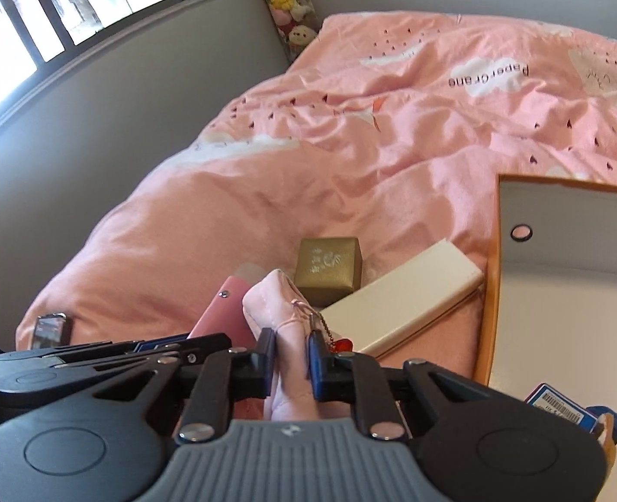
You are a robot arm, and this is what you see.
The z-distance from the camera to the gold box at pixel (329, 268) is 29.8 centimetres.
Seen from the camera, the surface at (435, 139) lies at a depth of 40.3 centimetres.
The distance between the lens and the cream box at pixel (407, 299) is 26.8 centimetres.
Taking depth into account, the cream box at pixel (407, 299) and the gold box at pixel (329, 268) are 7.7 centimetres apart.
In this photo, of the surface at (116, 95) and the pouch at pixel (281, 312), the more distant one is the surface at (116, 95).
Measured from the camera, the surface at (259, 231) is 32.2 centimetres away.
